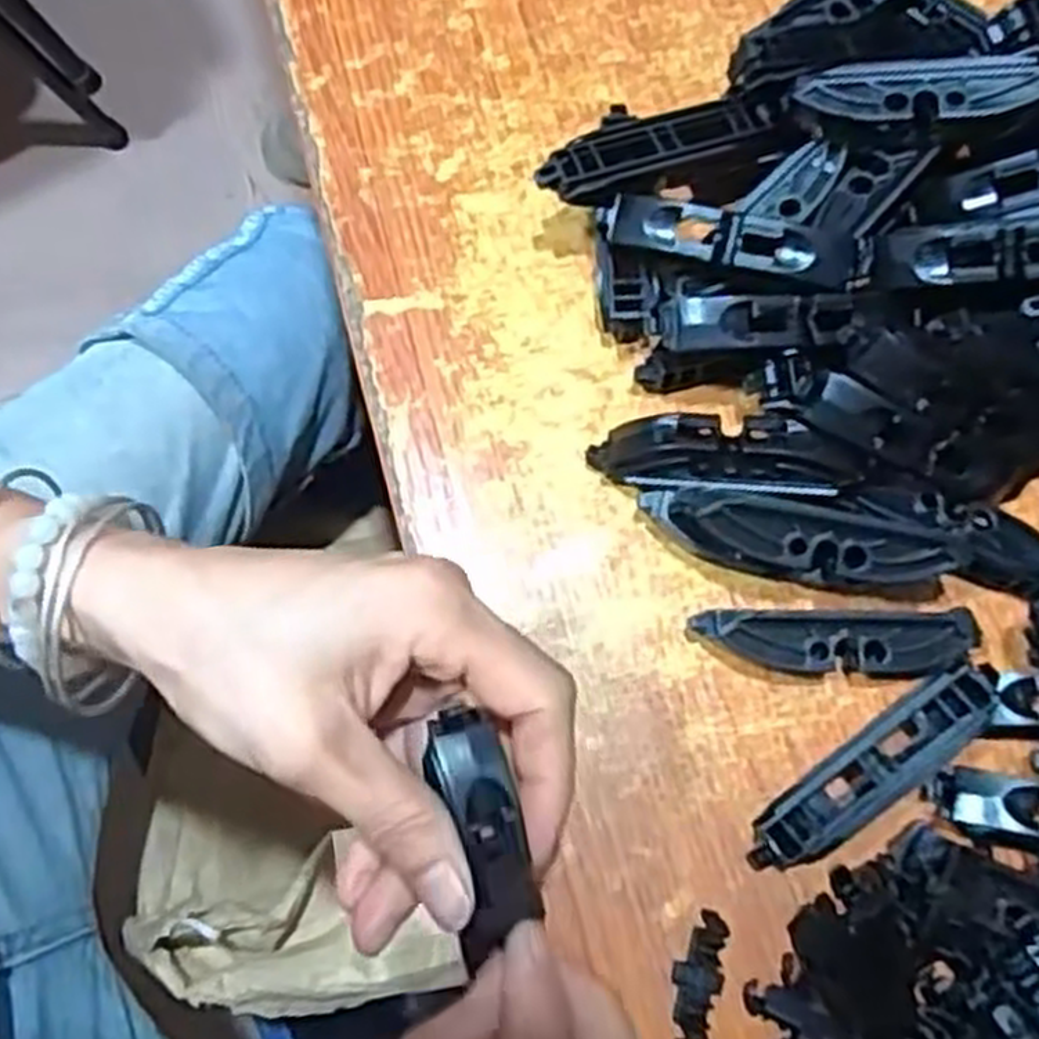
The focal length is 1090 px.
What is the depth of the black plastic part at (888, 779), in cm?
31.1
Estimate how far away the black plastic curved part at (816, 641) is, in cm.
32.5
